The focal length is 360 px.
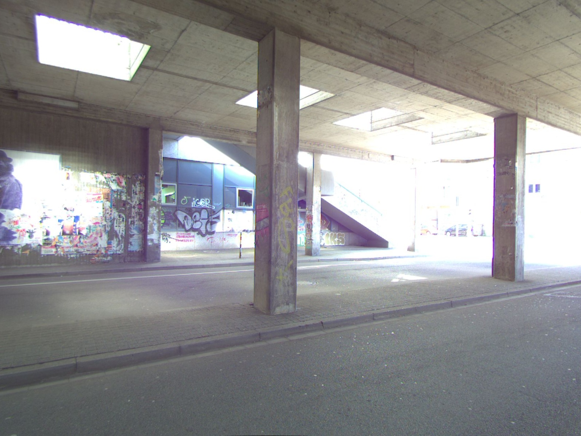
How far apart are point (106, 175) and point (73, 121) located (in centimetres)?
183

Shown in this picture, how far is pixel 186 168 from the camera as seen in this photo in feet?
54.0

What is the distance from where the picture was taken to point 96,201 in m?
11.3

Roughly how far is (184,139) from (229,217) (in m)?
4.16

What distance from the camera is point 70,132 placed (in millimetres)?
10811

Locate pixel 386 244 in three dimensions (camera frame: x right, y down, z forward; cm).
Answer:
(565, 150, 2150)

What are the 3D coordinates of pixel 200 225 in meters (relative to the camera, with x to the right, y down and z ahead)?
(-4.32, 0.35, 16.82)

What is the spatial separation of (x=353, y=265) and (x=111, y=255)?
8.07m

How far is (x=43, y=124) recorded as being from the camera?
1043 cm

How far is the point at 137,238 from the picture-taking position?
472 inches

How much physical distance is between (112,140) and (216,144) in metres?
4.77

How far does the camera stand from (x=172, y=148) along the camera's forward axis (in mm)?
15991

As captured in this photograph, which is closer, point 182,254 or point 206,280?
point 206,280

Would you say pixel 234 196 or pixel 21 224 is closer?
pixel 21 224

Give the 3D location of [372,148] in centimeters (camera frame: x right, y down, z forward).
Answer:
(396, -328, 1771)

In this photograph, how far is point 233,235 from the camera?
17.8 m

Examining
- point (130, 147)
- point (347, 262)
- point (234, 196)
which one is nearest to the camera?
point (130, 147)

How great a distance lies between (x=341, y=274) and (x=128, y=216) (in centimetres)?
729

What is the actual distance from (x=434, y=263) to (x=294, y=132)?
31.3ft

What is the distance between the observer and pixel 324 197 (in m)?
18.8

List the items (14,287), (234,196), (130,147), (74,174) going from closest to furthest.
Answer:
1. (14,287)
2. (74,174)
3. (130,147)
4. (234,196)

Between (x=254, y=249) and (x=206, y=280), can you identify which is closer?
(x=254, y=249)

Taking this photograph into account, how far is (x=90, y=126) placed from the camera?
11.1 meters
